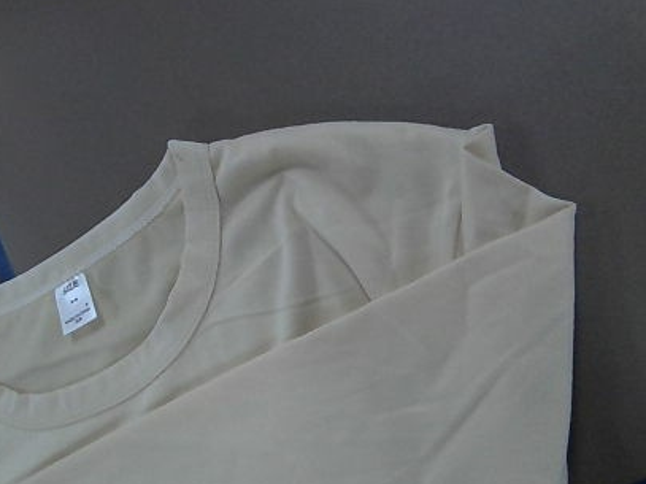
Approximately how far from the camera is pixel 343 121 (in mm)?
312

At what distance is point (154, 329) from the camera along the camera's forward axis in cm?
33.6

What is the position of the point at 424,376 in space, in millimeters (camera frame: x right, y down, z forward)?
(40, 53, 290)

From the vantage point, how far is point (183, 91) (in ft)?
1.111

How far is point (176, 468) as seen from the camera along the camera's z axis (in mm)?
326

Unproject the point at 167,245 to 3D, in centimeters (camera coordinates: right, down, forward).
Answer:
(-7.2, 0.1, 33.6)

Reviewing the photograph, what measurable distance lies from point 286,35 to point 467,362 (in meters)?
0.159

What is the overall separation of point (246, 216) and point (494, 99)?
0.372 ft

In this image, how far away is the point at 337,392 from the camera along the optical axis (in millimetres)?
303

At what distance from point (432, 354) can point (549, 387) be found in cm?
4.4

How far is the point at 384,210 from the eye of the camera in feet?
0.994

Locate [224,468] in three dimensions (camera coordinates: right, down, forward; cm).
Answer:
(-4.3, 10.0, 31.8)

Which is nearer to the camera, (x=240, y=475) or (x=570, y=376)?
(x=570, y=376)

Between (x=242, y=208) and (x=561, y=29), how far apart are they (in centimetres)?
14.6

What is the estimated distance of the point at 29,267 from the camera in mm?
364

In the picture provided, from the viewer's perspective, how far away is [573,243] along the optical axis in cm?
28.2

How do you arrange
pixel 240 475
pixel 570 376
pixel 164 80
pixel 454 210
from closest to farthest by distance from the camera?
1. pixel 570 376
2. pixel 454 210
3. pixel 240 475
4. pixel 164 80

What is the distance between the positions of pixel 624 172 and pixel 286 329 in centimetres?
14.6

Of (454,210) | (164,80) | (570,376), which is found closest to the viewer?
(570,376)

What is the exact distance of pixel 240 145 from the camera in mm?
320

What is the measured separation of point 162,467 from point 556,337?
181 millimetres

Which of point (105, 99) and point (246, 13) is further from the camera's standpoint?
point (105, 99)

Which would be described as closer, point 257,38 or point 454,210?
point 454,210
